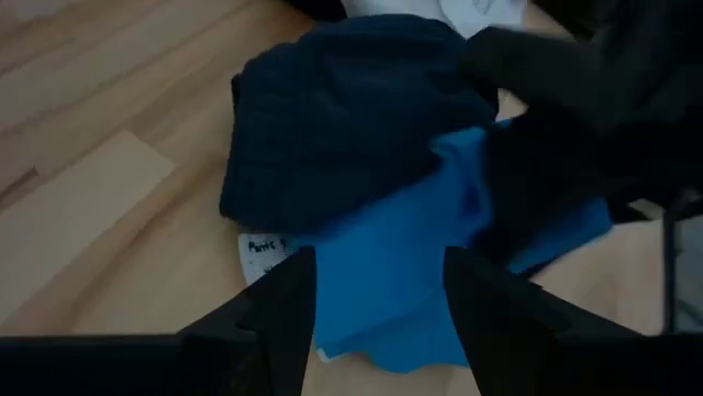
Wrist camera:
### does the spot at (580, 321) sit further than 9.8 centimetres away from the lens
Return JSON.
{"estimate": false}

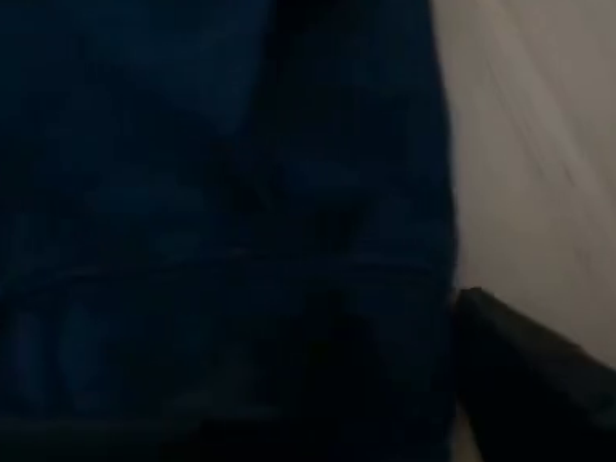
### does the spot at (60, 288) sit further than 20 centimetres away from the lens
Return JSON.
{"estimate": false}

